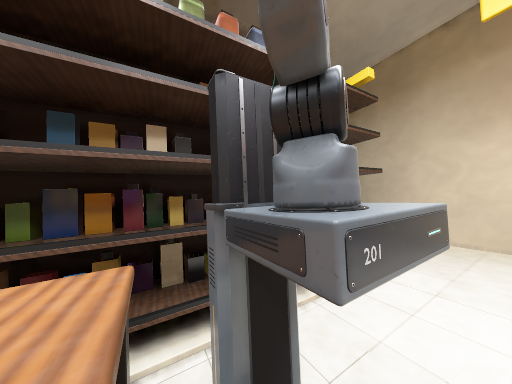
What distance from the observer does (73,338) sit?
300 millimetres

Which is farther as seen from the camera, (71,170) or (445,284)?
(445,284)

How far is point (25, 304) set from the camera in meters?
0.411

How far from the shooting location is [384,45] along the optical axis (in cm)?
364.4

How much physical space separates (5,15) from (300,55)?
2175mm

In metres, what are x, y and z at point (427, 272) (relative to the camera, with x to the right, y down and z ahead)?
(2.059, 0.966, 2.232)

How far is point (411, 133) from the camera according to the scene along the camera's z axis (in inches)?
143.65

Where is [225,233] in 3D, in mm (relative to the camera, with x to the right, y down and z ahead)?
(-67, 92, 411)

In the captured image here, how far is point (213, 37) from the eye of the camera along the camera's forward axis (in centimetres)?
144.9

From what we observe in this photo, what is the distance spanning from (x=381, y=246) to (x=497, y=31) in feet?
16.058

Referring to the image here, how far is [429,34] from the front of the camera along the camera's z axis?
3.385 m

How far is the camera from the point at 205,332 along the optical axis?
4.327 ft

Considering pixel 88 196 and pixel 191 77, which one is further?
pixel 191 77

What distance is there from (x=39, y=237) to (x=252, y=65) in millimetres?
2165

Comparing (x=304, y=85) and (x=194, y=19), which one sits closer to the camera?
(x=304, y=85)

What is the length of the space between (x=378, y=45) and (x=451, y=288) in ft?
13.936

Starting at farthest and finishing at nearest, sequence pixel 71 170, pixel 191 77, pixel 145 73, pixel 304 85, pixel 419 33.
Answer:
pixel 419 33 > pixel 191 77 > pixel 71 170 > pixel 145 73 > pixel 304 85

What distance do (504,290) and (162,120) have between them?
3631mm

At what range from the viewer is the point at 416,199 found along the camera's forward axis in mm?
3606

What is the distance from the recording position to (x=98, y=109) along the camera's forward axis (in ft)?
4.894

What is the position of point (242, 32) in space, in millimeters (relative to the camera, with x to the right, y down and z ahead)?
(-234, -2764, 3222)

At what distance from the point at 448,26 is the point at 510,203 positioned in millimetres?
3054

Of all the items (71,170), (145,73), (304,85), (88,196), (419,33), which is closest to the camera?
(304,85)
